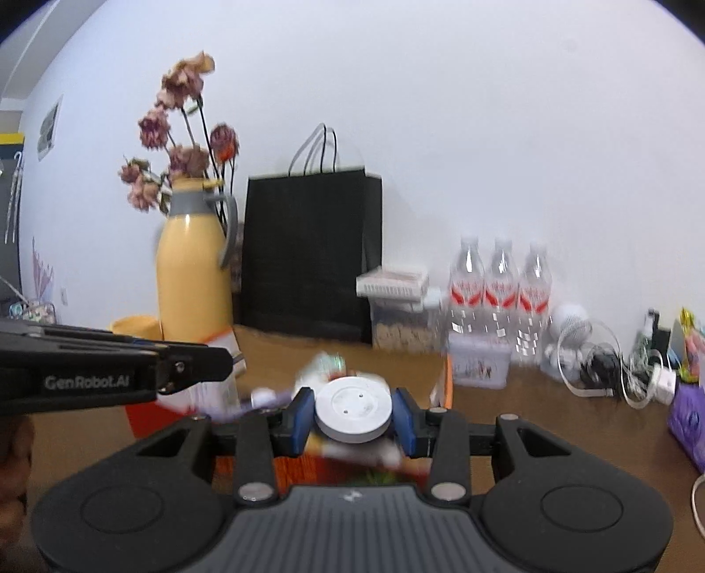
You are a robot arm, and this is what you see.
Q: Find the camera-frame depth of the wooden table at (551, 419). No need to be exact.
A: 374mm
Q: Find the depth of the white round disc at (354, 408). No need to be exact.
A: 128mm
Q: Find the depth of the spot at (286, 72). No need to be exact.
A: 597mm
